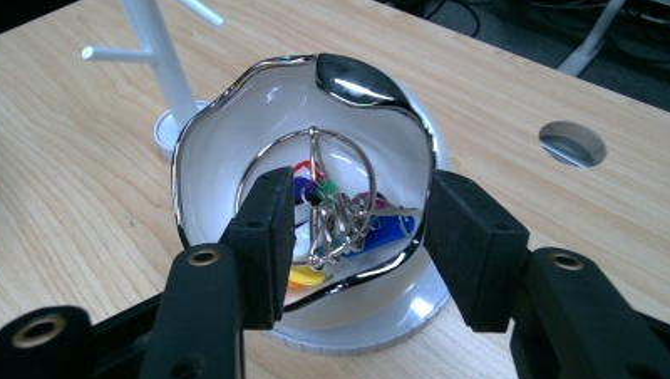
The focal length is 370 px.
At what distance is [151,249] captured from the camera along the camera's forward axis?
9.57 inches

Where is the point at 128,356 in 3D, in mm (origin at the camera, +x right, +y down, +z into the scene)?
(-35, 29, 62)

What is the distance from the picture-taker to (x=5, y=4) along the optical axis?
850 mm

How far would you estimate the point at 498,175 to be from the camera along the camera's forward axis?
0.273 m

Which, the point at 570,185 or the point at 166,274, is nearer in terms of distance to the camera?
the point at 166,274

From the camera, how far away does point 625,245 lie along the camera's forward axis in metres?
0.238

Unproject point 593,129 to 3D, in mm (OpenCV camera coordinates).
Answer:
(212, -49, 298)

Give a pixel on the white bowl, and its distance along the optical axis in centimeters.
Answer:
(228,143), 20.7 centimeters

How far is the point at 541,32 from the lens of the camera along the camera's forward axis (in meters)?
1.487

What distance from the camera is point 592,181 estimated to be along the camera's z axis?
269 mm

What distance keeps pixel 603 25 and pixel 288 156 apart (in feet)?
4.933

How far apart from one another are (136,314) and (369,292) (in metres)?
0.093

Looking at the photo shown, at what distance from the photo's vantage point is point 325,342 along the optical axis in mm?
193

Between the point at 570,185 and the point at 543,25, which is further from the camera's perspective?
the point at 543,25

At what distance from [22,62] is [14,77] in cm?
2.5

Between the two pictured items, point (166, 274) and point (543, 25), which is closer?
point (166, 274)

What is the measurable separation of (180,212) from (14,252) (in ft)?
0.536

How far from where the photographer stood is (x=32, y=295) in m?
0.225
